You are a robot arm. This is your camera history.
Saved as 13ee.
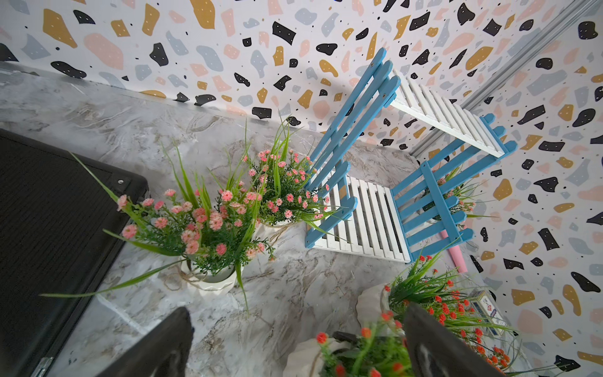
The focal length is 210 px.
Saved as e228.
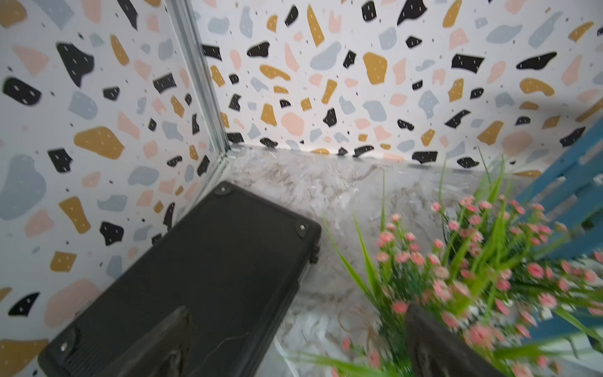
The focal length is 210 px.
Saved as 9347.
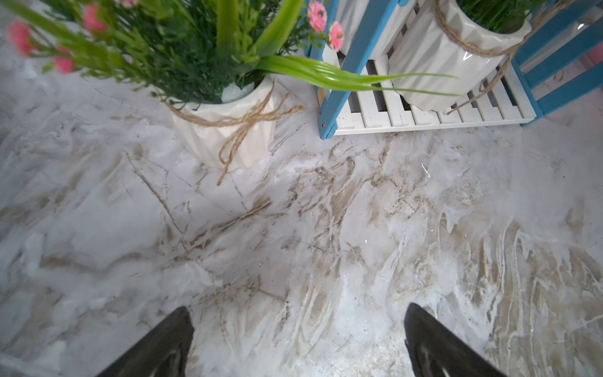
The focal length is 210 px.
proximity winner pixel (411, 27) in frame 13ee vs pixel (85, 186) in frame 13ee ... pixel (85, 186) in frame 13ee
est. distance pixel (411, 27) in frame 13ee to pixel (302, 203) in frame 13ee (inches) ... 19.5
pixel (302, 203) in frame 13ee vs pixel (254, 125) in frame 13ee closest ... pixel (302, 203) in frame 13ee
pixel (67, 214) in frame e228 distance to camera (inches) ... 10.5
